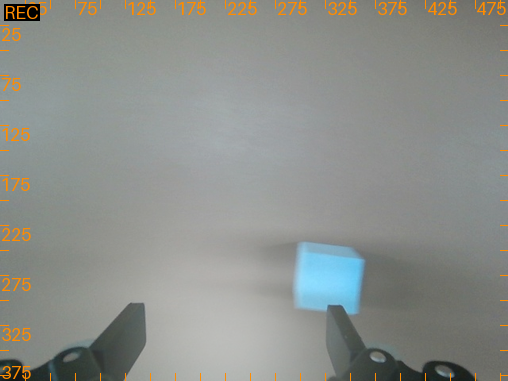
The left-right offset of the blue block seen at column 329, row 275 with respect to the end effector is 8.4 cm to the right.
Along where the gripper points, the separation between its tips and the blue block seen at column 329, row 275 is 14.9 cm.
